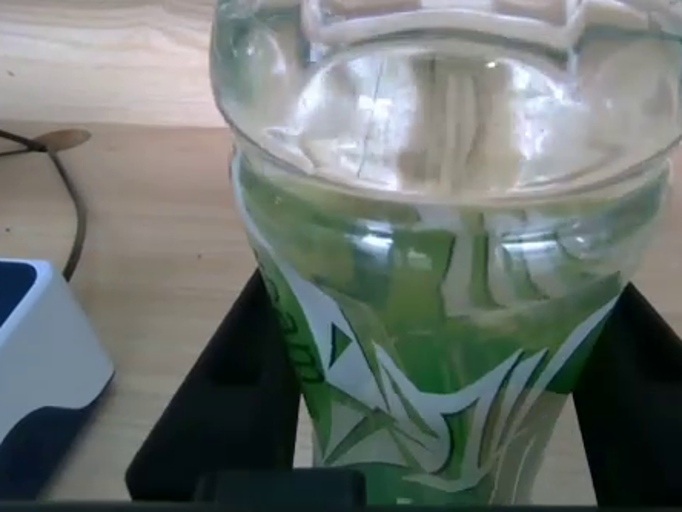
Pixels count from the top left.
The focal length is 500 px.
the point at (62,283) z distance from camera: 20.6 cm
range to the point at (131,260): 32.8 cm
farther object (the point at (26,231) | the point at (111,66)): the point at (111,66)
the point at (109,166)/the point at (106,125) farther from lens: the point at (106,125)
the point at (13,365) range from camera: 18.2 cm
